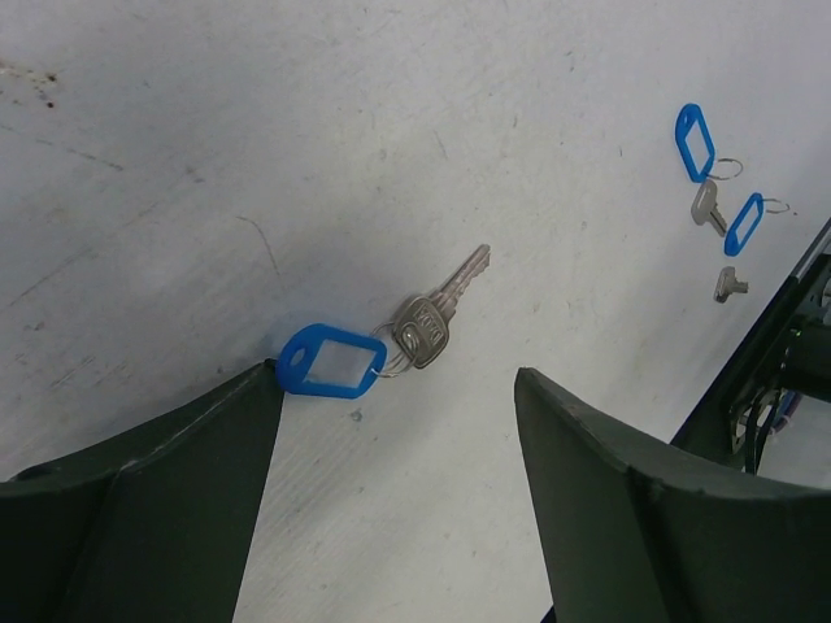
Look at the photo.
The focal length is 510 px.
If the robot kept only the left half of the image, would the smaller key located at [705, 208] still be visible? No.
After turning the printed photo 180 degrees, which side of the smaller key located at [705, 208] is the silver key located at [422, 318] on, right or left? Right.
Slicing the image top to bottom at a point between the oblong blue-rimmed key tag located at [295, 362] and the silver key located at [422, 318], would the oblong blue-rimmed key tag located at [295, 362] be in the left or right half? Left.
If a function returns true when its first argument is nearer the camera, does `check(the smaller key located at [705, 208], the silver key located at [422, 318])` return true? No.
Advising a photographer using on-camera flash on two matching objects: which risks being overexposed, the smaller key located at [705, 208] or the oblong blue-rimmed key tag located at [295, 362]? The oblong blue-rimmed key tag.
